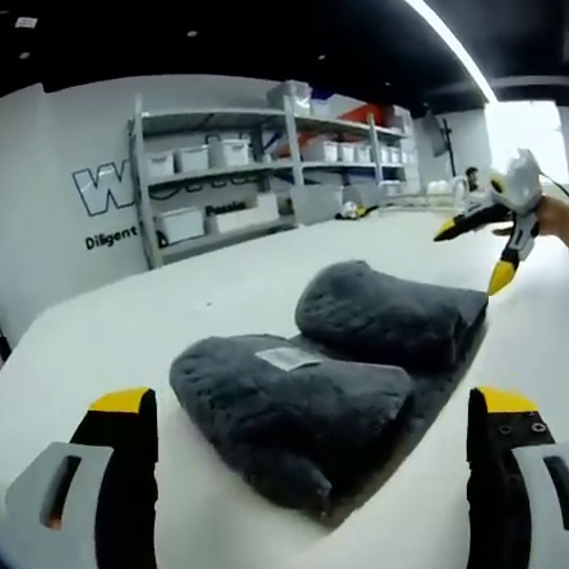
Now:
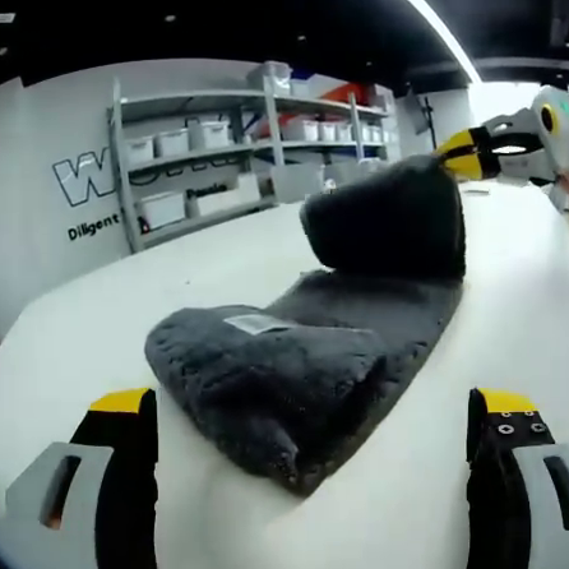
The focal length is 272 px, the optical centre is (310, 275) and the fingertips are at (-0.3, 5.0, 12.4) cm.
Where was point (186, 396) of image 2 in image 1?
[215, 429]
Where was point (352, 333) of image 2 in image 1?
[381, 370]
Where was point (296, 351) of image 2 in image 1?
[331, 390]
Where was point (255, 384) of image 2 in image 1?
[290, 423]
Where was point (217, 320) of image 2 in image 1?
[248, 353]
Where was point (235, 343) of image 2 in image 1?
[269, 380]
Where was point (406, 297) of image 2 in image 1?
[431, 330]
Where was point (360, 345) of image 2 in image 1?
[392, 384]
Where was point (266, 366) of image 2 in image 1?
[302, 406]
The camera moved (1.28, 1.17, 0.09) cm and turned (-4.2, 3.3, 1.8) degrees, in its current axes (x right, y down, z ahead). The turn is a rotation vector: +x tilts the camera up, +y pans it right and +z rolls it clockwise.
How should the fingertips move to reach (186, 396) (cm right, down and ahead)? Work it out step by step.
Match in image 1: (215, 429)
Lens distortion: too large to triangulate
Depth by eye ≈ 14.1 cm
Right of the camera ≈ -7.5 cm
Down from the camera ≈ 7.3 cm
Offset = (right, down, depth) − fingertips = (-7.5, 7.3, 14.1) − (-0.3, 5.0, 12.4) = (-7.2, 2.3, 1.7) cm
Between the fingers? no
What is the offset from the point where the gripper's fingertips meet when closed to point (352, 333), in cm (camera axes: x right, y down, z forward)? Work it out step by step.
Match in image 1: (381, 370)
Lens distortion: too large to triangulate
Depth by eye ≈ 17.6 cm
Right of the camera ≈ 2.8 cm
Down from the camera ≈ 3.9 cm
Offset = (right, down, depth) − fingertips = (2.8, 3.9, 17.6) − (-0.3, 5.0, 12.4) = (3.1, -1.1, 5.2) cm
Between the fingers? no
